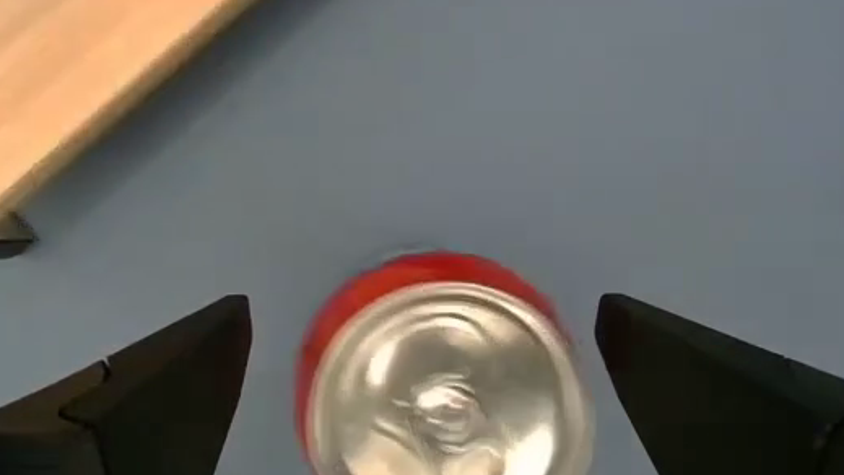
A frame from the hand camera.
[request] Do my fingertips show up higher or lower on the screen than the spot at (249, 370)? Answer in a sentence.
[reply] The fingertips are higher in the image.
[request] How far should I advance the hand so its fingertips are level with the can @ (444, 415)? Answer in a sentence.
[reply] The forward offset of the can @ (444, 415) from the gripper's fingertips along the tool axis is 1.8 centimeters.
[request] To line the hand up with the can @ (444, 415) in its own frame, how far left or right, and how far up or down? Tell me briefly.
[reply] Move 0.8 centimeters to the right and 4.0 centimeters down.
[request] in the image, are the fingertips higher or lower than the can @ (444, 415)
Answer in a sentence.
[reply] In the image, the fingertips appear higher than the can @ (444, 415).
